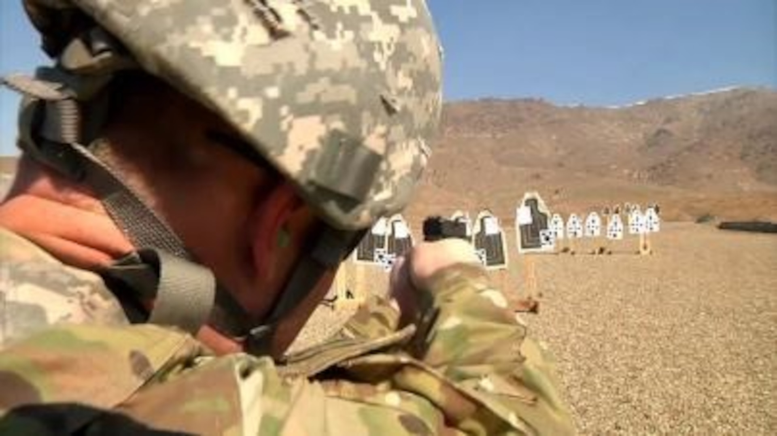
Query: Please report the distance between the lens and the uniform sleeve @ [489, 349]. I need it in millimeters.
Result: 1290
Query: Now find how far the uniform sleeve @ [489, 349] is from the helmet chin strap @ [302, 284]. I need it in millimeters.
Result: 198
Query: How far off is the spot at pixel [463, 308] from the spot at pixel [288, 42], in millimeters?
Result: 352
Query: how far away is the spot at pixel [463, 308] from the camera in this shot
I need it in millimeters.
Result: 1339
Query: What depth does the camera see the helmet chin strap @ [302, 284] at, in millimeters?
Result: 1217
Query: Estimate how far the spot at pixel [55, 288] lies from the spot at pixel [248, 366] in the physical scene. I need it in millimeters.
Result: 160
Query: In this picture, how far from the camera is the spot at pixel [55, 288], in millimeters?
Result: 1049
